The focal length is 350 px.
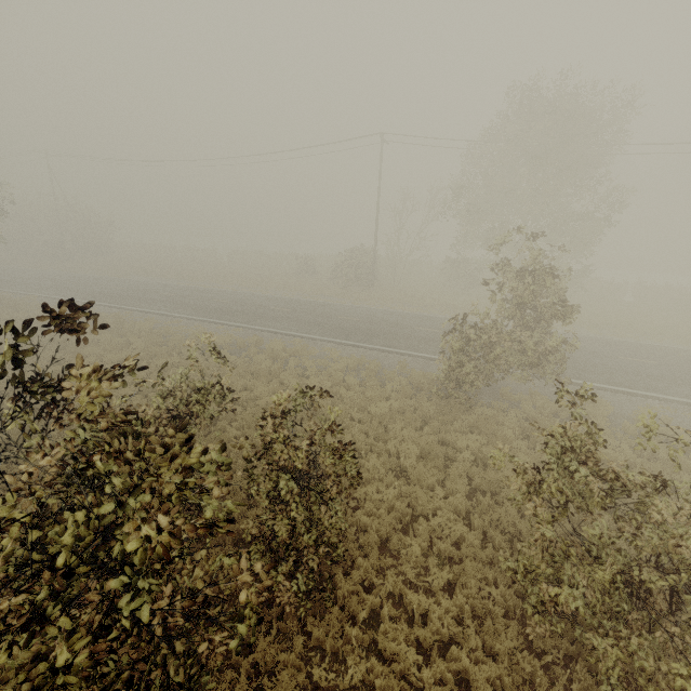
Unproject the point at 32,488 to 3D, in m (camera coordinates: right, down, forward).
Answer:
(-2.79, 1.27, 3.08)

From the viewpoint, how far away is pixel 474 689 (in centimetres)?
523

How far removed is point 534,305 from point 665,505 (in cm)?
943

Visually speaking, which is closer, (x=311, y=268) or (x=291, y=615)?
(x=291, y=615)

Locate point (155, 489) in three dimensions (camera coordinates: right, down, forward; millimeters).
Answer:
(-1628, 1228, 2956)

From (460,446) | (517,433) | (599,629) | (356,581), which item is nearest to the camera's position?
(599,629)

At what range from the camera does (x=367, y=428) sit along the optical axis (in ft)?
37.2

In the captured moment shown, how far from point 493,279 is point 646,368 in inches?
384

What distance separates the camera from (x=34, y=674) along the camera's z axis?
7.85 feet

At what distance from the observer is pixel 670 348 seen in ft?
60.5

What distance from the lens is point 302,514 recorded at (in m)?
5.29

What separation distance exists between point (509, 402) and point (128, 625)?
13197mm

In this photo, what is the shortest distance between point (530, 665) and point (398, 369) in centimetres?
1080

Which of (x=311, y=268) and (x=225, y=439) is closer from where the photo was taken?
(x=225, y=439)

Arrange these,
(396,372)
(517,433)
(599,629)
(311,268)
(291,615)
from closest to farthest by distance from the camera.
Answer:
(599,629), (291,615), (517,433), (396,372), (311,268)

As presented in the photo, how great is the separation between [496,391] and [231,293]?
21302mm

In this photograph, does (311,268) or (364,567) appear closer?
(364,567)

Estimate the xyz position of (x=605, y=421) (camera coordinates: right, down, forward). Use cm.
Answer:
(885, 258, 1184)

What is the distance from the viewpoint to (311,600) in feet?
20.2

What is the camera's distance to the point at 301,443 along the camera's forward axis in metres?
5.79
